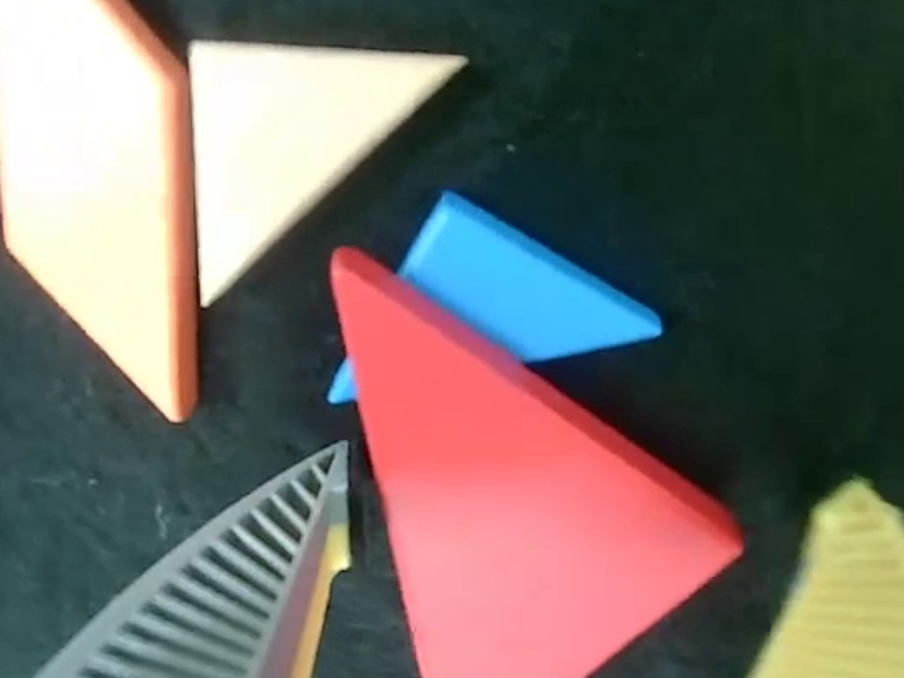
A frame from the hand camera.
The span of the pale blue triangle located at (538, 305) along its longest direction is 3.0 cm.
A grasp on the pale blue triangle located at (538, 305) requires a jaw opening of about 1.4 cm.
